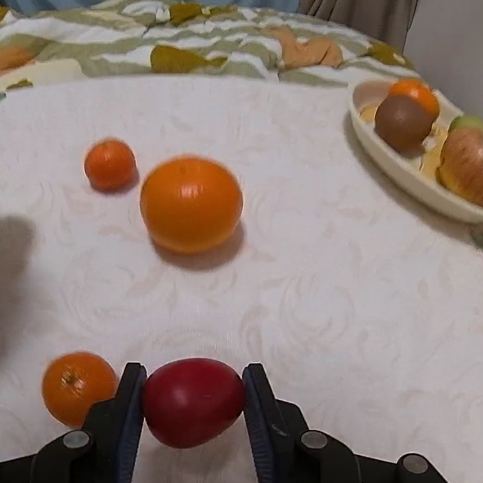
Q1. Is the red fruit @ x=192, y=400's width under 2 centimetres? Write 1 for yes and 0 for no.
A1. 0

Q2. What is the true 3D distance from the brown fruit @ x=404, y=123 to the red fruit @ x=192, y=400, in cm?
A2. 28.6 centimetres.

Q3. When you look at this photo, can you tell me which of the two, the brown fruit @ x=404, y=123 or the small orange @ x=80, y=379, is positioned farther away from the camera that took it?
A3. The brown fruit.

